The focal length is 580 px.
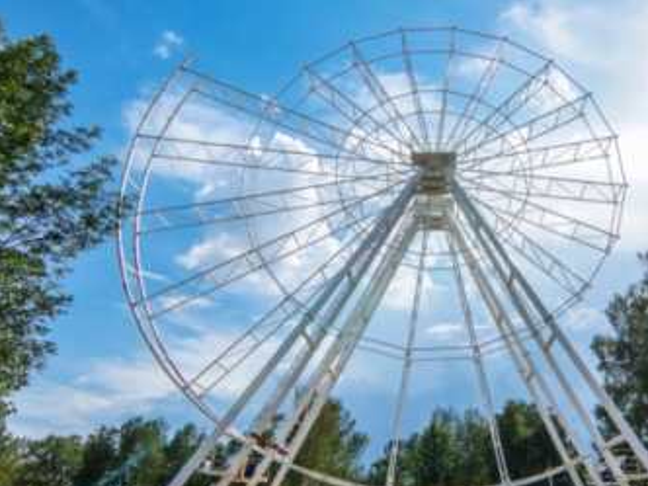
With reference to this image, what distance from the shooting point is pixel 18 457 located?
7820cm

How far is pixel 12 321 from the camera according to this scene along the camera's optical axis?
13.2 m

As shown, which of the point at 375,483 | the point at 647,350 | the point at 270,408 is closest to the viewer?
the point at 270,408

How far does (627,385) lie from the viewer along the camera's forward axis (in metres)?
28.0

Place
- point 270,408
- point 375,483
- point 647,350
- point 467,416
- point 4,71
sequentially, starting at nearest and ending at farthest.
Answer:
point 4,71, point 270,408, point 647,350, point 467,416, point 375,483

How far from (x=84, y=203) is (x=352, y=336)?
8.15m

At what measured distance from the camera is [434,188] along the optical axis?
18.1m

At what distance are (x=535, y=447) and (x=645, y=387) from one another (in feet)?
102

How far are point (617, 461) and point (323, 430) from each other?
3588 centimetres

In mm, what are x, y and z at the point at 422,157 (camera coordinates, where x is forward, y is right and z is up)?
(18032, 3246, 2715)

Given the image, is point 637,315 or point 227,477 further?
point 637,315

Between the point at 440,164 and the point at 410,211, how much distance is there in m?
1.96

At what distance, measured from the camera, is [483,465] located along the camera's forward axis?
58011mm

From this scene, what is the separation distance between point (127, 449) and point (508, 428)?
46344 mm

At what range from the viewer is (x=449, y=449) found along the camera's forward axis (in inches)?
2520

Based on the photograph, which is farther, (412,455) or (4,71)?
(412,455)

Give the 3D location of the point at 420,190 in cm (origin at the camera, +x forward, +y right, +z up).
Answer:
(1830, 323, 169)

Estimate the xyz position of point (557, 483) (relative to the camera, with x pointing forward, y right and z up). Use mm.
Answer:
(55400, 24057, -24735)

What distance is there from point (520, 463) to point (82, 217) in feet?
178

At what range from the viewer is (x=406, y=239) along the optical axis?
18.4m

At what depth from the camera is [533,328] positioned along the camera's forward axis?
14.1 metres

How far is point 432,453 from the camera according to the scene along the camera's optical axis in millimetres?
64182

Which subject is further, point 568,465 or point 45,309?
point 568,465
